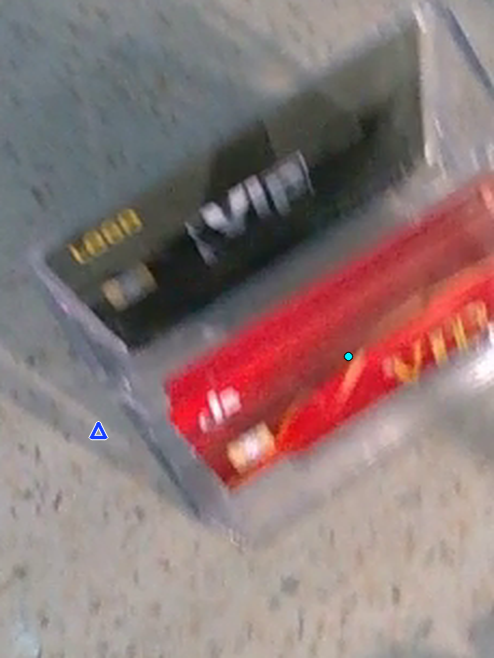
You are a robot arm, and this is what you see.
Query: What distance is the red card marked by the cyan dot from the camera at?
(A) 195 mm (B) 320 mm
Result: A
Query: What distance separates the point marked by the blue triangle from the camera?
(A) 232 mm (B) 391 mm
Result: A
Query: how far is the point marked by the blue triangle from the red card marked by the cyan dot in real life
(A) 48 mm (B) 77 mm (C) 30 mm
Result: B
